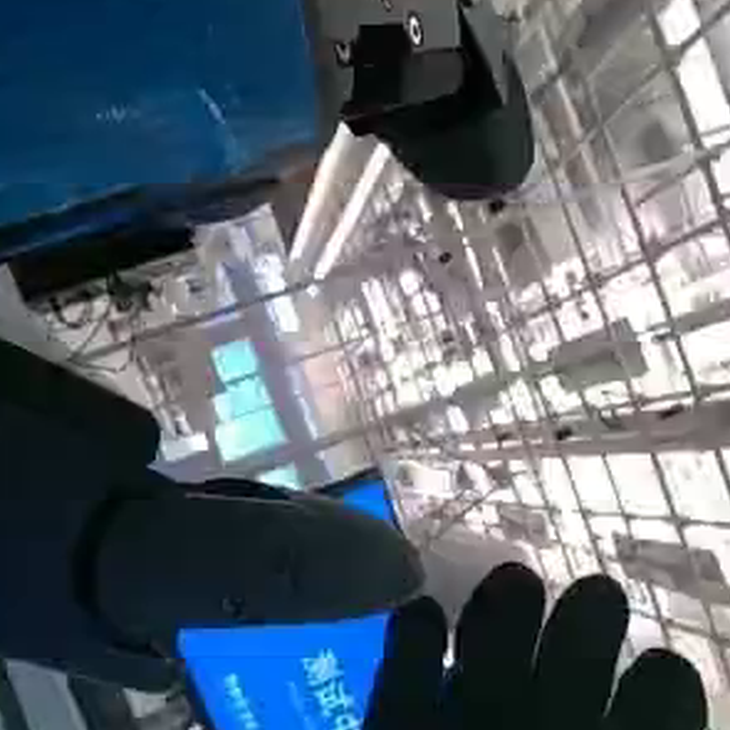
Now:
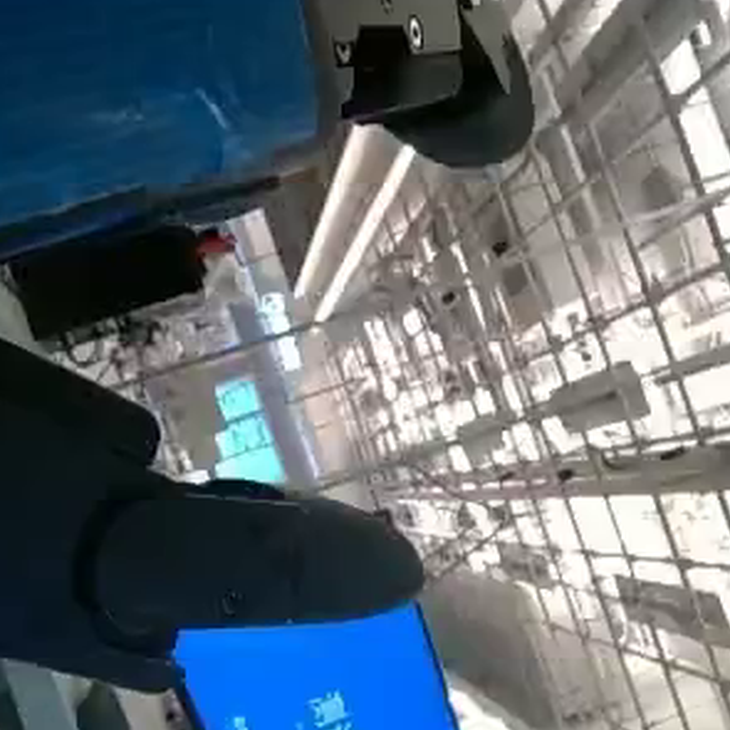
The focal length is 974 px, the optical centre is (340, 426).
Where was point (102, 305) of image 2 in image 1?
[93, 268]
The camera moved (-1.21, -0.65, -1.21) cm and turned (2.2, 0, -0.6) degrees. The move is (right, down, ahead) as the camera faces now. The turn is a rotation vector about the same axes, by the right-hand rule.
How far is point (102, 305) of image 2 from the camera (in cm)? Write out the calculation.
Same point in image 1: (93, 268)
Lens distortion: small
With the camera's turn undone = (93, 268) rotated by (-2.2, 0, 0.6) degrees = (96, 304)
Disparity in x = 96 - 102 = -6 px, too small to triangulate
Depth by eye: about 189.7 cm
